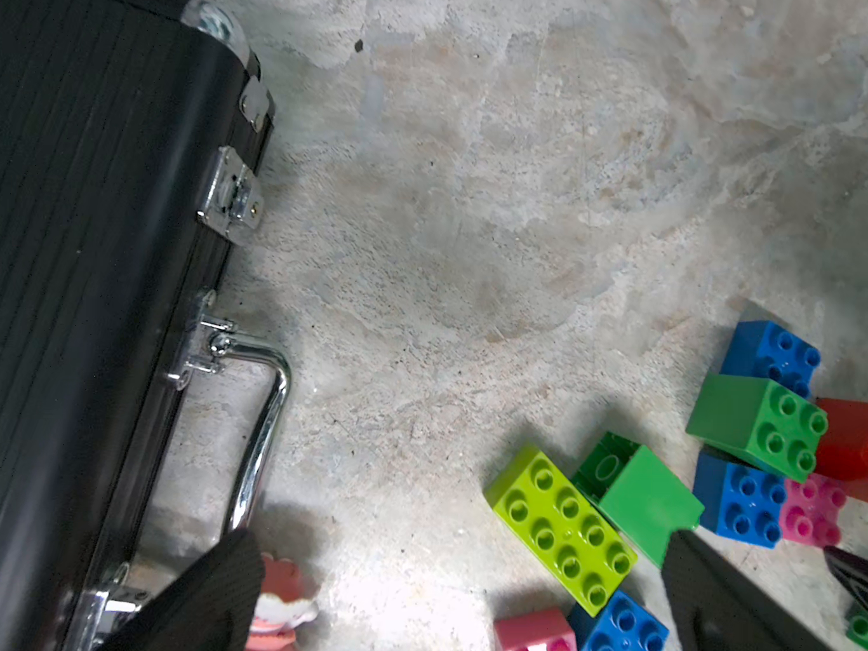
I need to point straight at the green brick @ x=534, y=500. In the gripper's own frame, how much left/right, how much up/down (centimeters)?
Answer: Go 3.1 centimeters to the right and 6.6 centimeters down.
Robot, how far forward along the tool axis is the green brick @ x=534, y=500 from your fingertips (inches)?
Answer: I'd say 2.5 inches.
